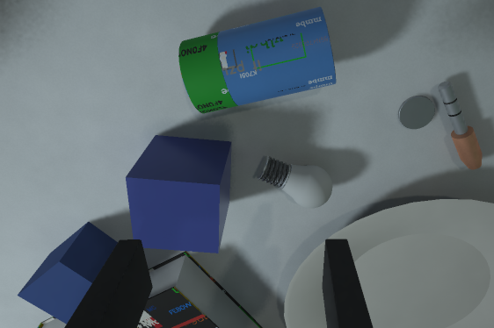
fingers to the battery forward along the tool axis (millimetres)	63
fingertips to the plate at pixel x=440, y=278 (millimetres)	185
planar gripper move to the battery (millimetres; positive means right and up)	(4, 43)
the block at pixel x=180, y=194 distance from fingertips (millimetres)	64
